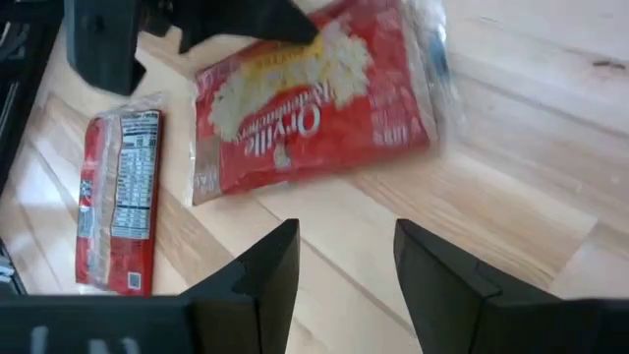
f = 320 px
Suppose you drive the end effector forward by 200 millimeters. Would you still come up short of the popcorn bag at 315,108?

no

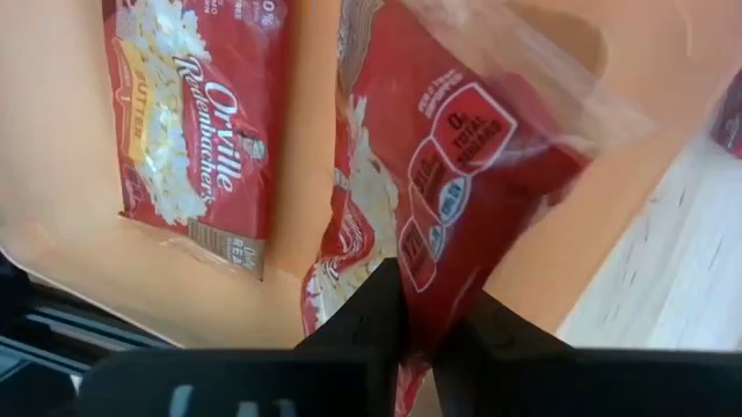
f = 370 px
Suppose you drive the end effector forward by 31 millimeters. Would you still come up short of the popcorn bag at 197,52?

yes

